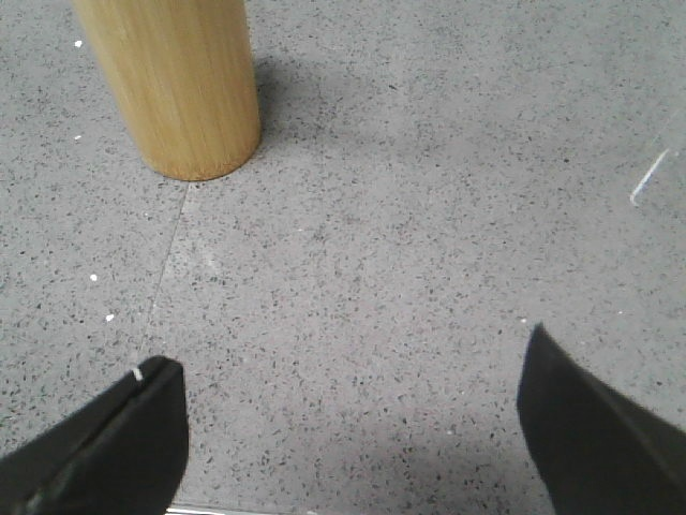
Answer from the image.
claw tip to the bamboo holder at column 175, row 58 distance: 0.20 m
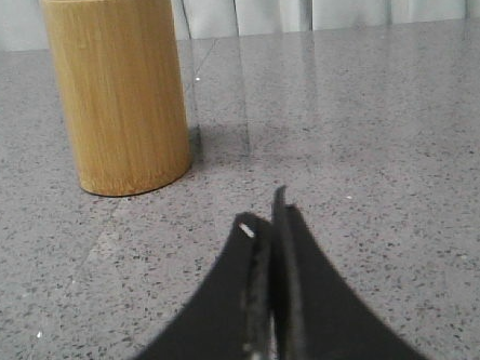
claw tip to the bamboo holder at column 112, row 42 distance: 0.23 m
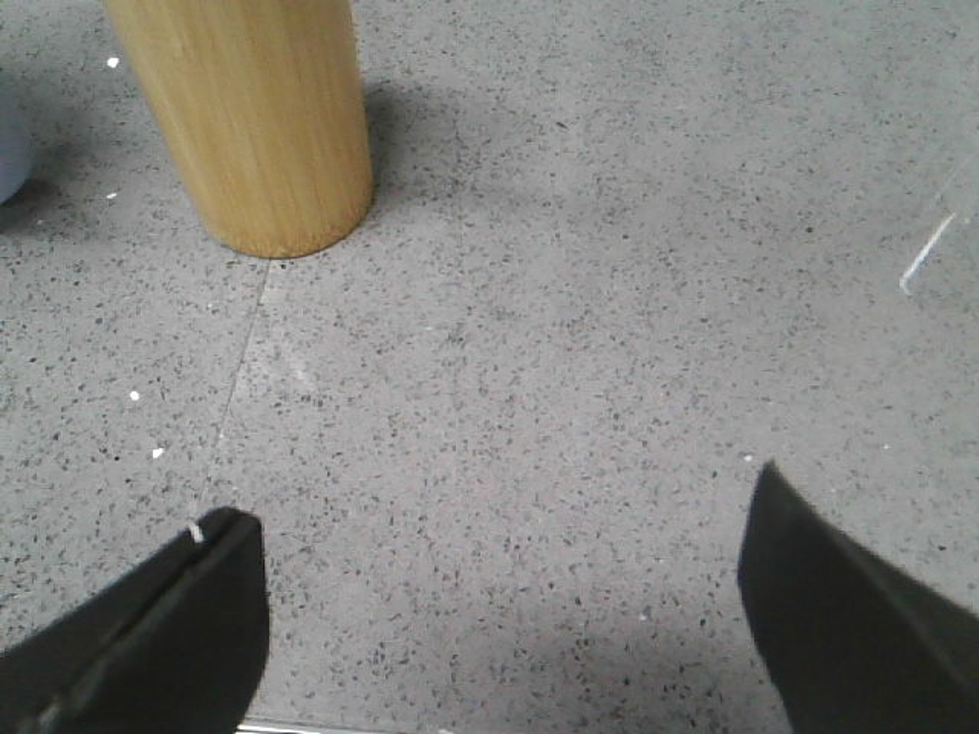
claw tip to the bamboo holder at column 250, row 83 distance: 0.20 m
